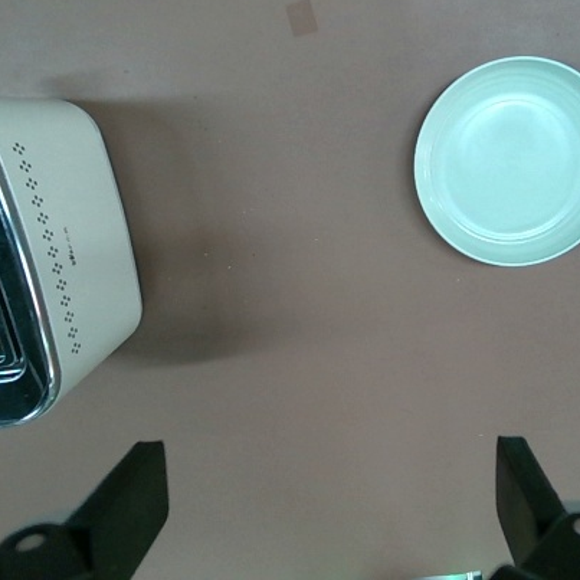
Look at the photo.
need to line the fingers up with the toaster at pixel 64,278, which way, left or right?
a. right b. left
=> b
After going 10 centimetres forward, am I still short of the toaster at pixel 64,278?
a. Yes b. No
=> a
